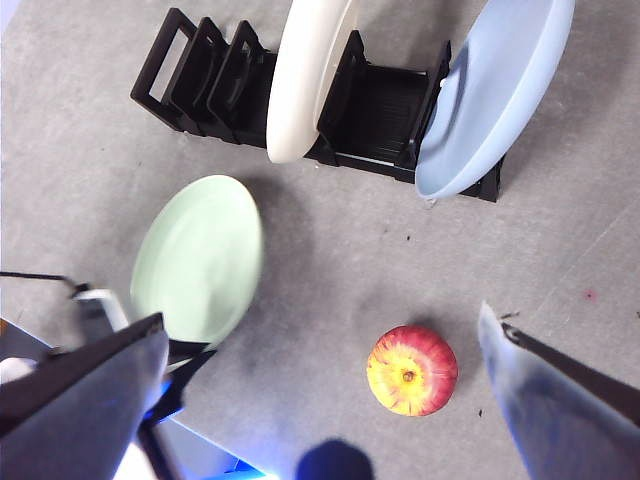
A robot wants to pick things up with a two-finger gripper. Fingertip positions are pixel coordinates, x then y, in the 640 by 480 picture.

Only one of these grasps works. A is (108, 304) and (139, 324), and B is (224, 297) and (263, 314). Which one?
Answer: B

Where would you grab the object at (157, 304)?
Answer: [[237, 284], [261, 293]]

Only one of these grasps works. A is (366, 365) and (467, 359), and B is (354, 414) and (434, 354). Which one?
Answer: A

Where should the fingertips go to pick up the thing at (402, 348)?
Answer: [[408, 314], [423, 427]]

